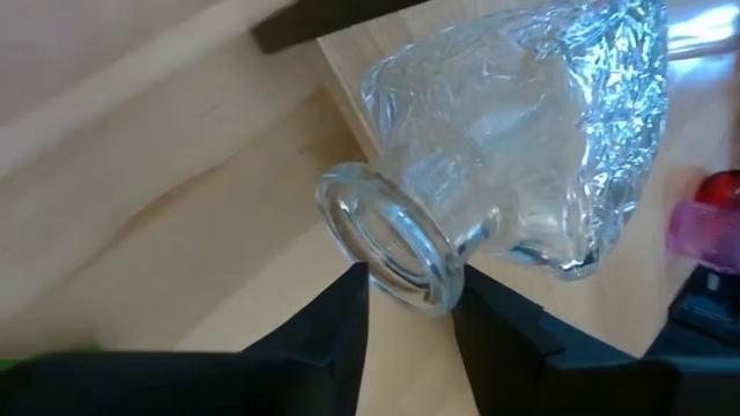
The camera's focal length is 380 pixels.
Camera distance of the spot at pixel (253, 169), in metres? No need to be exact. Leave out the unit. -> 0.15
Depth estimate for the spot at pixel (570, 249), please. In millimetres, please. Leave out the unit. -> 126
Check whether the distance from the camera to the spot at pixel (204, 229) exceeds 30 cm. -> nope
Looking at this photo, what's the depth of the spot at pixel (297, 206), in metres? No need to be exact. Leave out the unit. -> 0.17
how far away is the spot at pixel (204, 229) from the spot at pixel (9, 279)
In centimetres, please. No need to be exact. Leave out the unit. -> 6
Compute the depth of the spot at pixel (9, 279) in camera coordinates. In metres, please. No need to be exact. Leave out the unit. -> 0.12
